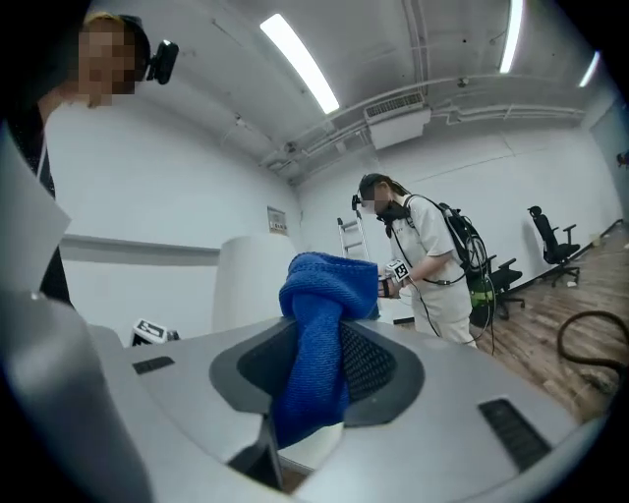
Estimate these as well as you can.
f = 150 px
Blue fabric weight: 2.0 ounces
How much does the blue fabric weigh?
The blue fabric weighs 2.0 ounces.

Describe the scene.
A gripper holds a piece of blue fabric in a white-walled room with a wood-look floor. A person in light clothing with a dark cap and a backpack stands beyond it, and another person is partly visible at the upper left. Black office chairs stand on the right, under bright ceiling lights.

Is the cloth at (x=319, y=344) at less than 0.04m from the camera? True or false?
false

What's the depth of the point at (x=248, y=279) in this frame? (in m) Just the number.
0.20

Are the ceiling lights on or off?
The ceiling lights are on.

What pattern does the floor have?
The floor has a wood-grain plank pattern.

Calculate the distance from the cloth at (x=319, y=344) to the surface at (x=187, y=190). (in m) Just the number.
1.89

